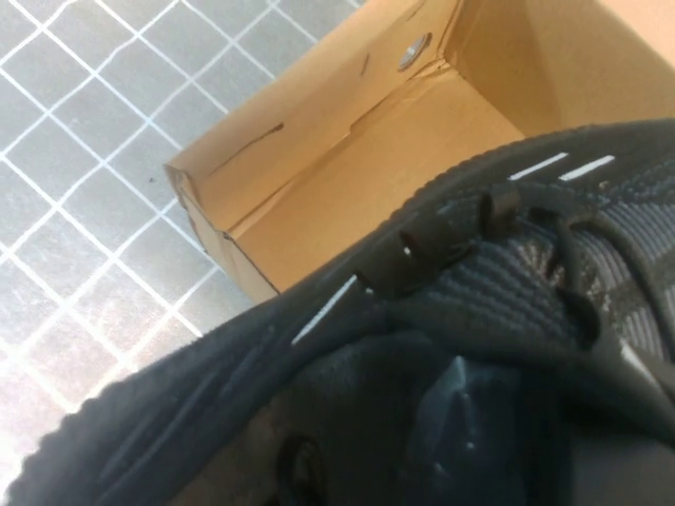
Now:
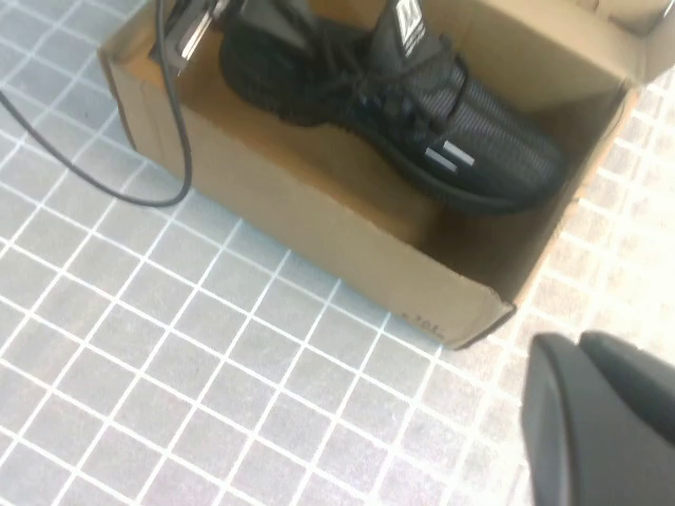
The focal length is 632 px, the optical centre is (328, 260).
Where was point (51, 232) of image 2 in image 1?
[70, 350]
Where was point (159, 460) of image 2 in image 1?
out of view
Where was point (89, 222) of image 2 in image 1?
[123, 345]
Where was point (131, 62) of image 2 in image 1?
[212, 187]
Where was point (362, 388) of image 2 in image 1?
out of view
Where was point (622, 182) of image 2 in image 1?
out of view
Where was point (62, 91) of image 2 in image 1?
[128, 140]
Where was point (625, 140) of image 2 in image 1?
out of view
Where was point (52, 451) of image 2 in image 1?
out of view
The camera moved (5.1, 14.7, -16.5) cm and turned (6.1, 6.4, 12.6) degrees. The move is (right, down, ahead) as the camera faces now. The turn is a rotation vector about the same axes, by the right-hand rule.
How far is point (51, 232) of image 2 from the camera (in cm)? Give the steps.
Match in image 1: (70, 350)
Lens distortion: small
Without the rotation = (70, 350) rotated by (-6.1, -6.4, -12.6) degrees = (12, 494)
Shift in y = 494 − 232 = 262 px
Pixels from centre = 494 − 260 = 234 px
Depth = (focal length × move down − pixels from centre × move ahead) / shift = (632 × 14.7 − 234 × (-16.5)) / 262 = (9290.4 − (-3861)) / 262 = 13151.4 / 262 = 50.2 cm
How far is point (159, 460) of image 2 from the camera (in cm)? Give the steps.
Match in image 1: out of view, so can't triangulate
Estimated depth ≈ 45.3 cm
